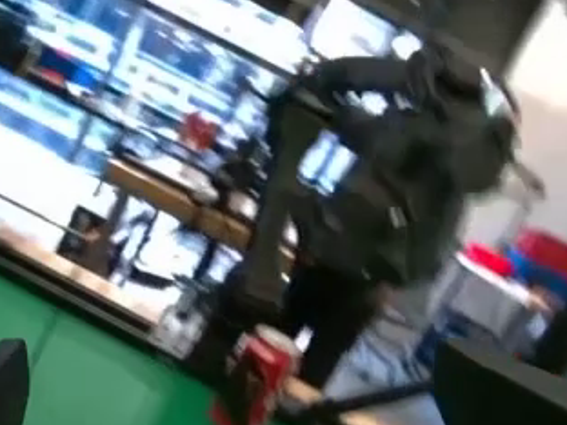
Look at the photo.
What's the extra depth of the point at (518, 28) beyond the point at (286, 97)?
407.6 cm

the depth at the point at (120, 375)?
67.0 cm

Please report how much more distance separates the camera from the point at (562, 106) than from the point at (489, 418).
473.8 cm

Report the depth value at the point at (297, 389).
85.0 cm

how far is it the point at (489, 418) to the point at (286, 97)
74.6 cm

The point at (566, 6) closer than 900 cm to the lens?
Yes

